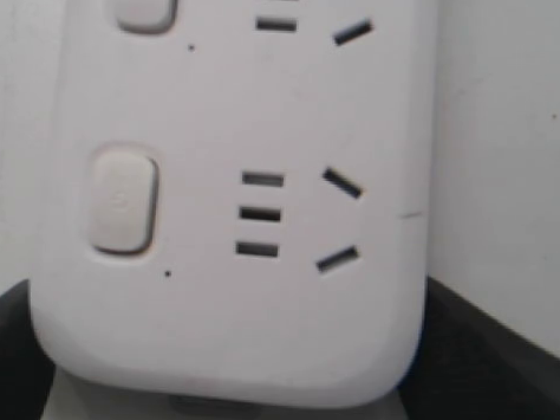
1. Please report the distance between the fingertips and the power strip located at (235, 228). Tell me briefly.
From the fingertips, the distance to the power strip located at (235, 228) comes to 3cm.
